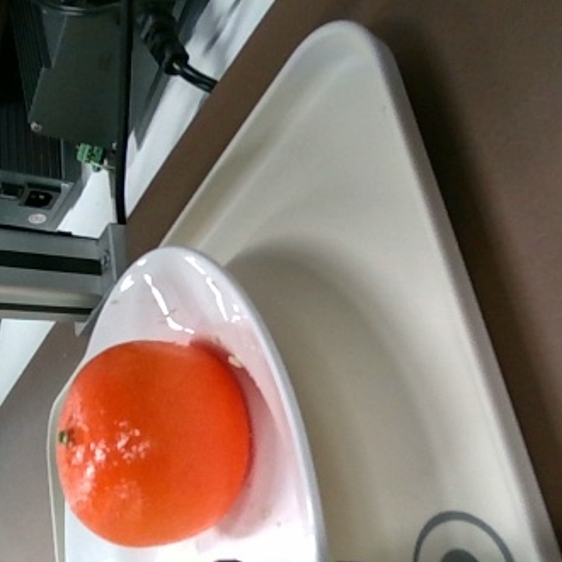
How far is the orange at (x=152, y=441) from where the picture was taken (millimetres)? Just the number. 209
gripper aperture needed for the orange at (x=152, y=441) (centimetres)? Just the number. 6.6
